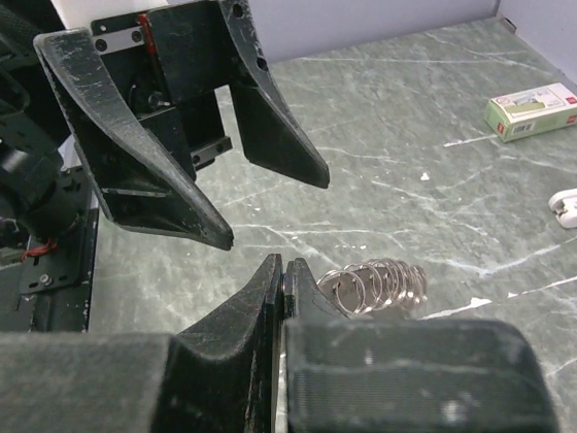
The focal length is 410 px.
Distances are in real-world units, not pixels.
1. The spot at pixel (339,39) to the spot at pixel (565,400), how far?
637 millimetres
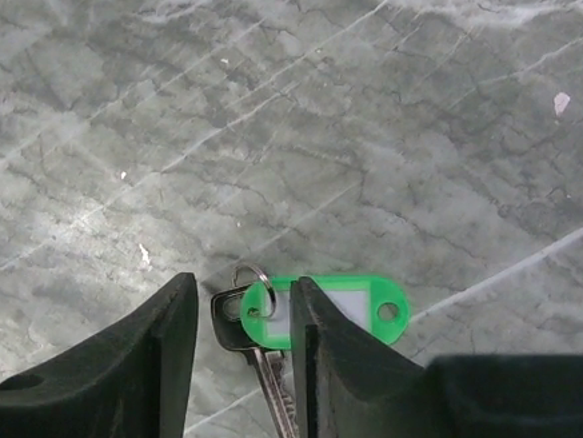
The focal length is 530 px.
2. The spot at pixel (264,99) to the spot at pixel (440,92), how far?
47 millimetres
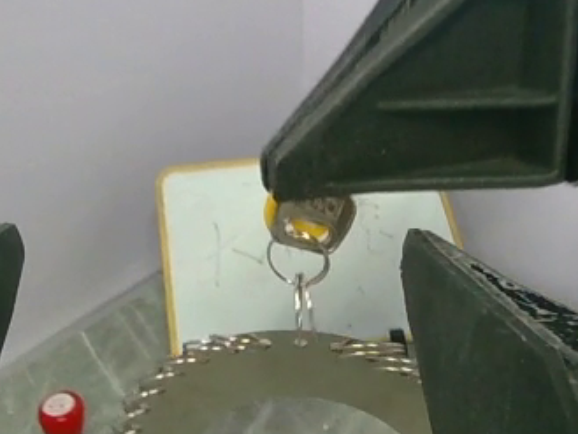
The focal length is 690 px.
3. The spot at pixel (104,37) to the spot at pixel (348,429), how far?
426 millimetres
